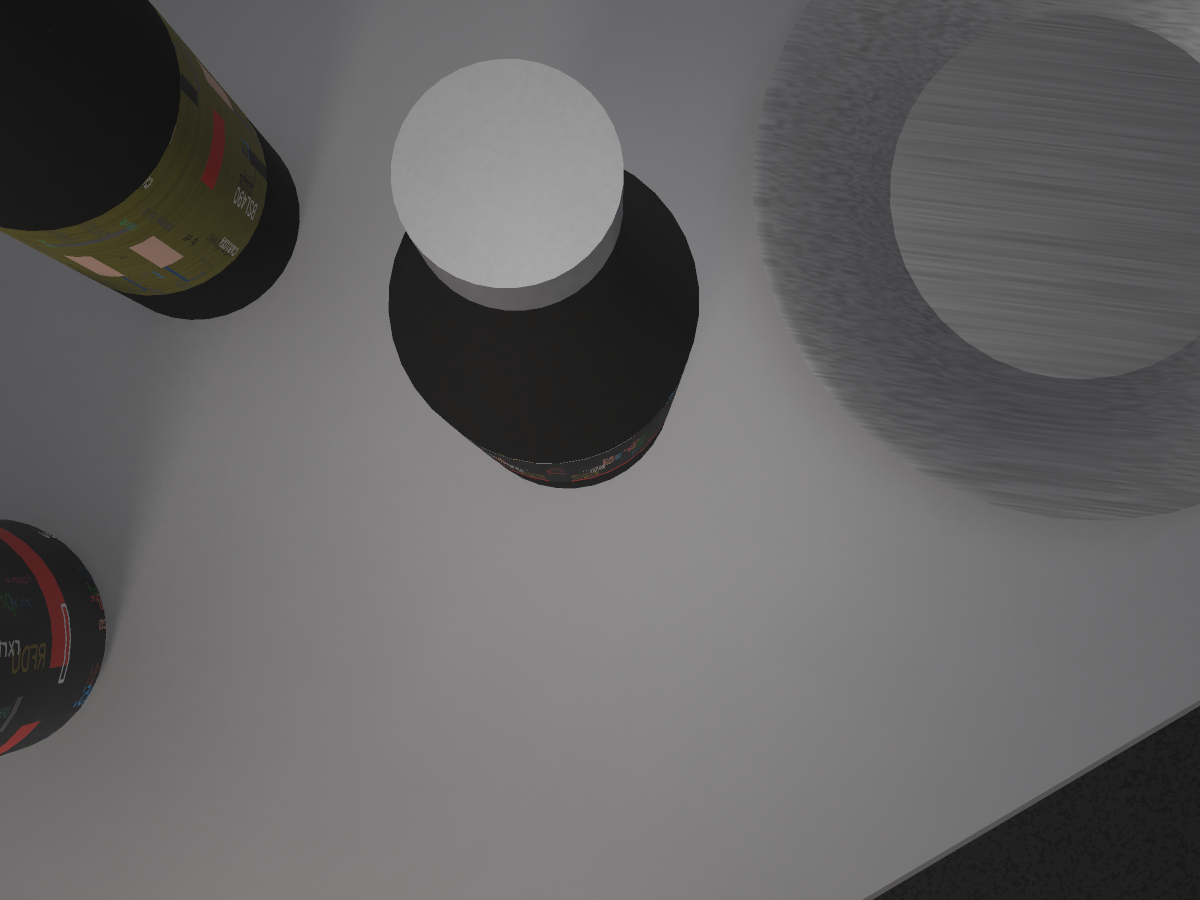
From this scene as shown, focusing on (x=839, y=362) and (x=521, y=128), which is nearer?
(x=521, y=128)

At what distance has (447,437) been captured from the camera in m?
0.41

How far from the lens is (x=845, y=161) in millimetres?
410

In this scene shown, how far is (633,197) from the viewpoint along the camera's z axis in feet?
0.85

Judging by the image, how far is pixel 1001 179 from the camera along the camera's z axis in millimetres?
415

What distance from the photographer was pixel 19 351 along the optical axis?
41.8 centimetres

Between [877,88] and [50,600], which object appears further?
[877,88]

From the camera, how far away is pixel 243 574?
413mm

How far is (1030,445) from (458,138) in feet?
0.85

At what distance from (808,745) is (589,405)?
18.4 cm

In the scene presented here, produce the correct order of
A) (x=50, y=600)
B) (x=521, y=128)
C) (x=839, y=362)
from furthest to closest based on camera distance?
(x=839, y=362) > (x=50, y=600) > (x=521, y=128)

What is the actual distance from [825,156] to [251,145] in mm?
158

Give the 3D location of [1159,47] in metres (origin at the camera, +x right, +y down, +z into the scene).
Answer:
(0.161, -0.116, 0.417)

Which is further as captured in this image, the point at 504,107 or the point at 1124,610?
the point at 1124,610

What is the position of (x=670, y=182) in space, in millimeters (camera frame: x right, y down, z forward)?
(20, -78, 420)

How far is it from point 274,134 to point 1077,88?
0.23m

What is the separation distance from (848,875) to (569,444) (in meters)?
0.19

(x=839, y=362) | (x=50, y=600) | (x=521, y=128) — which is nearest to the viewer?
(x=521, y=128)

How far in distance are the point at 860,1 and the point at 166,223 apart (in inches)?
8.06

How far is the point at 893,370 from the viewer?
403 mm

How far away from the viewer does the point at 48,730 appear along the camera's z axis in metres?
0.40

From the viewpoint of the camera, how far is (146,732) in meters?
0.41

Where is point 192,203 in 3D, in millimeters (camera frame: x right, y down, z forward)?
(-94, -57, 332)
